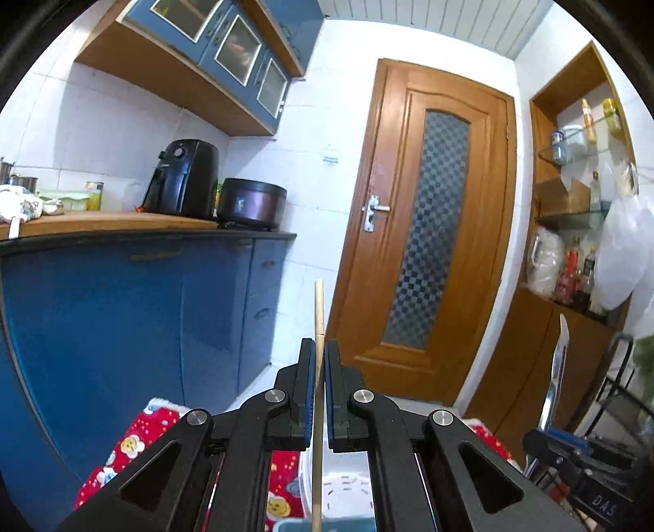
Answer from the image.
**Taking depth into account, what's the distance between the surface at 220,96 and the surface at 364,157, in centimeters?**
Roughly 74.7 centimeters.

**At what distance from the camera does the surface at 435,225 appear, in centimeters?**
I'd say 115.1 centimeters.

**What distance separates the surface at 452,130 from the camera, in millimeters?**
About 1039 millimeters from the camera.

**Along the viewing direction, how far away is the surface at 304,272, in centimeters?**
Estimated at 133.4 centimeters.

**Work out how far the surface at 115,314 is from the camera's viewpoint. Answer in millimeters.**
About 373 millimeters.

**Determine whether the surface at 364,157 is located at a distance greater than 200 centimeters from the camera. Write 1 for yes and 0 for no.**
0

